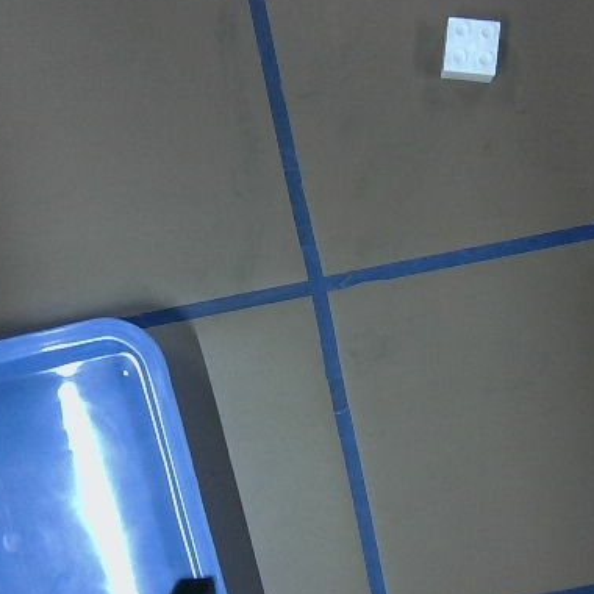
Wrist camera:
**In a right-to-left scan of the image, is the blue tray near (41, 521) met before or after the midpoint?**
After.

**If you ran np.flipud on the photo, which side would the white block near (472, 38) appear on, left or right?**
Right.

